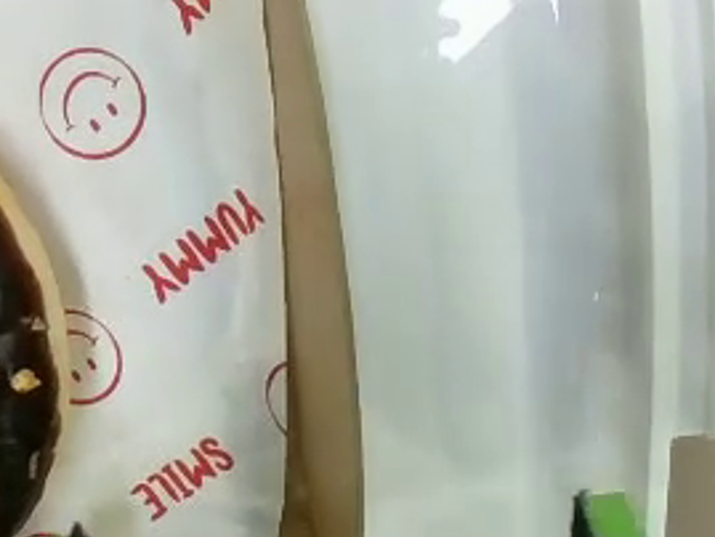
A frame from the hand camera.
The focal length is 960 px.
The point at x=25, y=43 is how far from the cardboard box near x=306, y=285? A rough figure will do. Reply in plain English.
approx 2 in
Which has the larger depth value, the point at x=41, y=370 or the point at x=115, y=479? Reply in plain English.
Probably the point at x=115, y=479.
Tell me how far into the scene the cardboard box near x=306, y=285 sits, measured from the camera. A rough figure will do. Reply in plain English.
Maybe 6 in.
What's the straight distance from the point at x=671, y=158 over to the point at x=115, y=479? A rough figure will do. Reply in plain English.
About 4 in.
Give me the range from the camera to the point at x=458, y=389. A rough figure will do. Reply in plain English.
About 6 in.
